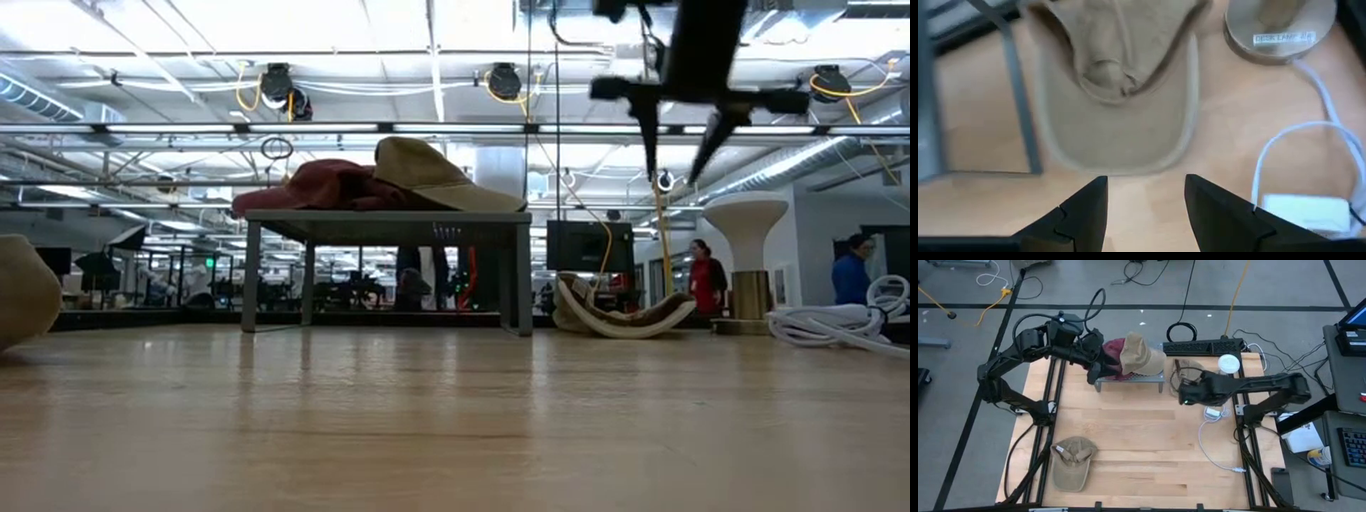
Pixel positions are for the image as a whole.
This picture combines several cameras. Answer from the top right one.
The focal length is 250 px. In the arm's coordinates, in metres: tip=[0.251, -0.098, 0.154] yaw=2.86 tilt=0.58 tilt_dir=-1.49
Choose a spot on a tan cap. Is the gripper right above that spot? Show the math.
Tan cap: at (1119, 85)
Going straight down, the gripper lands at: (1166, 185)
Gap right in the picture ~ -0.048 m
Gap up in the picture ~ 0.111 m
Picture right, in the arm's axes = (cos(yaw), sin(yaw)) = (cos(2.86), sin(2.86)) = (-0.961, 0.278)
Picture up, in the arm's axes = (-sin(yaw), cos(yaw)) = (-0.278, -0.961)
Move = gap right * picture right + gap up * picture up = -0.048 * (-0.961, 0.278) + 0.111 * (-0.278, -0.961) = (0.015, -0.120) m
Target = tip + move = (0.251, -0.098) + (0.015, -0.120) = (0.266, -0.218) m
Length of the move = sqrt(0.015**2 + (-0.120)**2) = 0.121 m
Lined up (within 0.02 m)? 0.121 >= 0.02, so no
